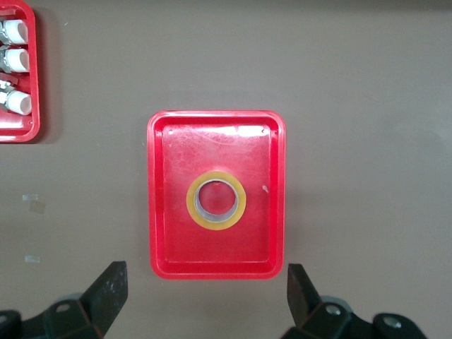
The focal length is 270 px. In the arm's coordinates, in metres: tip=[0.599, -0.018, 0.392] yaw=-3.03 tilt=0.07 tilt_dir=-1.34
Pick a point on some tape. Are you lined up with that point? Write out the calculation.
Tape: pixel (212, 222)
Spot straight below the gripper: (222, 191)
Gap right in the image: about -0.018 m
Gap up in the image: about -0.051 m
Image right, in the arm's axes = (cos(yaw), sin(yaw)) = (cos(-3.03), sin(-3.03)) = (-0.994, -0.111)
Image up, in the arm's axes = (-sin(yaw), cos(yaw)) = (0.111, -0.994)
Move = gap right * image right + gap up * image up = -0.018 * (-0.994, -0.111) + (-0.051) * (0.111, -0.994) = (0.012, 0.053) m
Target = tip + move = (0.599, -0.018) + (0.012, 0.053) = (0.611, 0.035) m
Distance to move = sqrt(0.012^2 + 0.053^2) = 0.054 m
Lined up (within 0.02 m)? 0.054 >= 0.02, so no
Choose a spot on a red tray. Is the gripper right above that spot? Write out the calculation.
Red tray: pixel (241, 144)
Spot straight below the gripper: (222, 191)
Gap right in the image: about 0.039 m
Gap up in the image: about 0.095 m
Image right, in the arm's axes = (cos(yaw), sin(yaw)) = (cos(-3.03), sin(-3.03)) = (-0.994, -0.111)
Image up, in the arm's axes = (-sin(yaw), cos(yaw)) = (0.111, -0.994)
Move = gap right * image right + gap up * image up = 0.039 * (-0.994, -0.111) + 0.095 * (0.111, -0.994) = (-0.028, -0.099) m
Target = tip + move = (0.599, -0.018) + (-0.028, -0.099) = (0.571, -0.117) m
Distance to move = sqrt((-0.028)^2 + (-0.099)^2) = 0.103 m
Lined up (within 0.02 m)? 0.103 >= 0.02, so no
